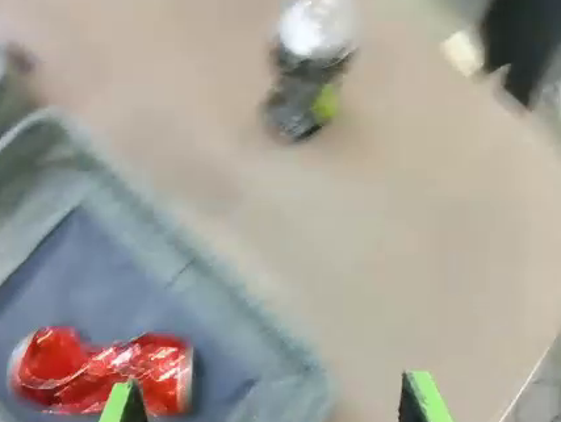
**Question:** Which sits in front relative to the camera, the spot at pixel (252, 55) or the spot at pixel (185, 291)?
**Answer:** the spot at pixel (185, 291)

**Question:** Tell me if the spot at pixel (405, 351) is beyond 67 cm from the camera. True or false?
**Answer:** false

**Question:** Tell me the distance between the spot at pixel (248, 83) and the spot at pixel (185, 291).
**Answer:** 20.0 cm

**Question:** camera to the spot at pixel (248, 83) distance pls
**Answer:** 42.5 cm

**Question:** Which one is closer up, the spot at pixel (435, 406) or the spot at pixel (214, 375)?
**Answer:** the spot at pixel (435, 406)

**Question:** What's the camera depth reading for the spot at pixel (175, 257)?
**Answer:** 34.1 cm

